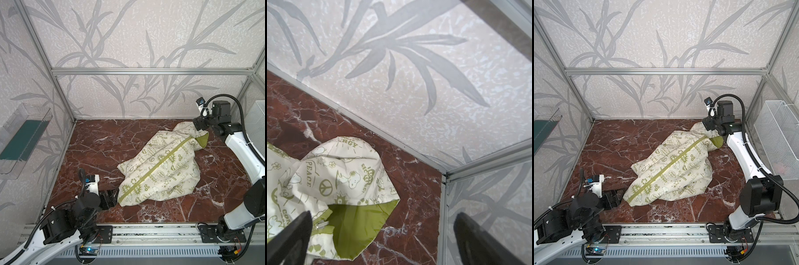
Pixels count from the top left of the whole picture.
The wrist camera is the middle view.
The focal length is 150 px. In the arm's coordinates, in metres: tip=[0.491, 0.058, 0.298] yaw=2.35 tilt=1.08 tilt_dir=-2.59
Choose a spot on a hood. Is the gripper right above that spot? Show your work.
Hood: at (340, 174)
Going straight down, the gripper lands at: (330, 229)
Error right in the picture ≈ 0.002 m
Error up in the picture ≈ 0.093 m
Picture right, in the arm's axes = (cos(yaw), sin(yaw)) = (cos(2.35), sin(2.35)) = (-0.703, 0.711)
Picture up, in the arm's axes = (-sin(yaw), cos(yaw)) = (-0.711, -0.703)
Move = error right × picture right + error up × picture up = 0.002 × (-0.703, 0.711) + 0.093 × (-0.711, -0.703) = (-0.068, -0.064) m
Goal = tip + move = (0.491, 0.058) + (-0.068, -0.064) = (0.423, -0.006) m
Distance to move = √((-0.068)² + (-0.064)²) = 0.093 m
Lined up (within 0.02 m)? 0.093 ≥ 0.02, so no
